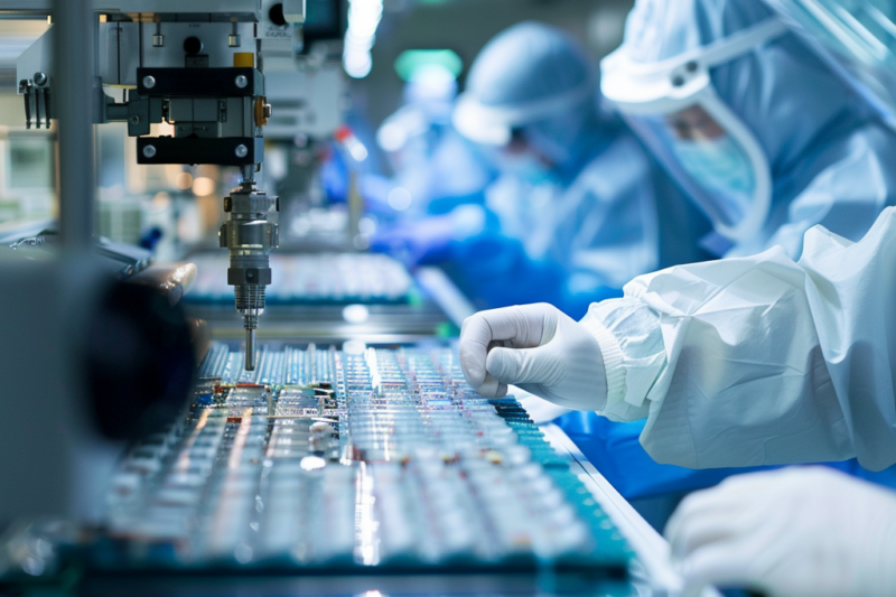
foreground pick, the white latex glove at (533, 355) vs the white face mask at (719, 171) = The white latex glove.
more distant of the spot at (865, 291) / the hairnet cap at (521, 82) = The hairnet cap at (521, 82).
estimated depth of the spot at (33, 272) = 59 centimeters.
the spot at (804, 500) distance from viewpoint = 62 centimeters.
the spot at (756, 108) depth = 115 centimeters.
